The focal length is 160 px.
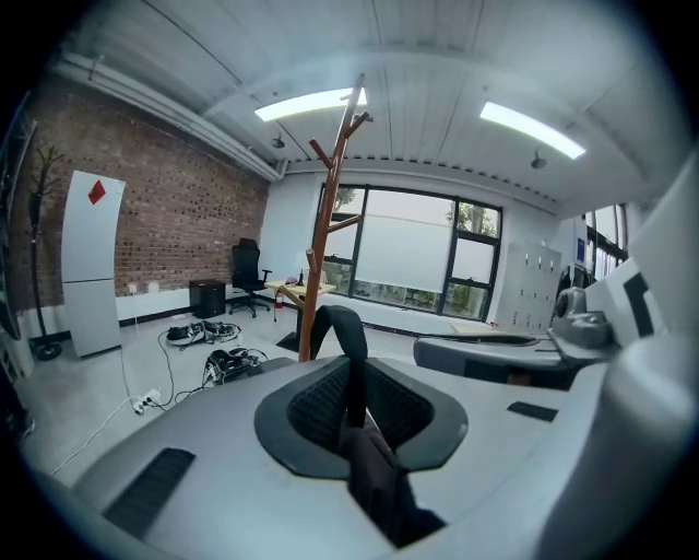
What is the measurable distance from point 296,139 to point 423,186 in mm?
2192

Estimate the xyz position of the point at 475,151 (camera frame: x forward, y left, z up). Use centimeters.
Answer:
(154.9, -164.9, 171.2)

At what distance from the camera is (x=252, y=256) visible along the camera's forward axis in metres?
2.57

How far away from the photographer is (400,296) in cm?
285.2

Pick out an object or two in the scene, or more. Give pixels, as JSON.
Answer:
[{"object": "black strap", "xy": [347, 339]}]

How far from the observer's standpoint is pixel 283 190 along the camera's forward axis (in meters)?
2.90

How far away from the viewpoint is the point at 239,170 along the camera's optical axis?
2.17 m

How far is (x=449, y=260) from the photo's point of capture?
101.01 inches

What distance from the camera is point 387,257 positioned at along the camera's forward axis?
111.61 inches

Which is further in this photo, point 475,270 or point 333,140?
point 475,270

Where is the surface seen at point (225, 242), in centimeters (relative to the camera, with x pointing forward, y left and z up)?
(231.7, 210.6, 62.4)

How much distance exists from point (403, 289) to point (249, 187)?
131.64 inches

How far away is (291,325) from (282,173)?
273.1cm

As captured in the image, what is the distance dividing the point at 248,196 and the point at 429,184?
316.1cm

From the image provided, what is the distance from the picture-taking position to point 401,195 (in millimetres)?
2705

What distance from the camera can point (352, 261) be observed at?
2969 millimetres

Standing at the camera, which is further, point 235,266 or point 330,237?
point 330,237

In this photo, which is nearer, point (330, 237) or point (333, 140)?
point (333, 140)
